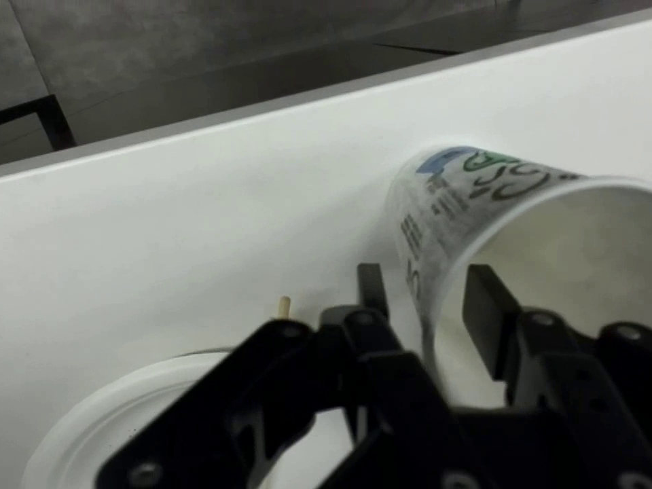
please estimate depth for the white round-rimmed dish at (97, 422)
Reply in plain English.
Answer: 269 millimeters from the camera.
Along the viewing direction, how far away is the tapered white printed paper cup at (506, 183)? Reply in plain English.
Answer: 146 millimeters, roughly.
nearer the camera? the surface at (104, 43) or the surface at (267, 297)
Reply in plain English.
Answer: The surface at (267, 297) sits closer.
Tell me whether the surface at (182, 333) is closer to the camera than the surface at (89, 193). (Y/N)
Answer: N
Tell me the distance between the camera and the surface at (486, 297). Reply in plain English.
Answer: The depth is 145 millimeters.
Any idea how far the white round-rimmed dish at (97, 422) is from the tapered white printed paper cup at (506, 183)? Reply in plain English.
Answer: approx 243 millimeters
Say whether the surface at (106, 180) is located less than 280 millimeters from the camera that shot this. (Y/N)
Answer: Y
What distance is the surface at (400, 185) from the camera at? Reply in plain English.
Answer: It's about 223 millimeters away.
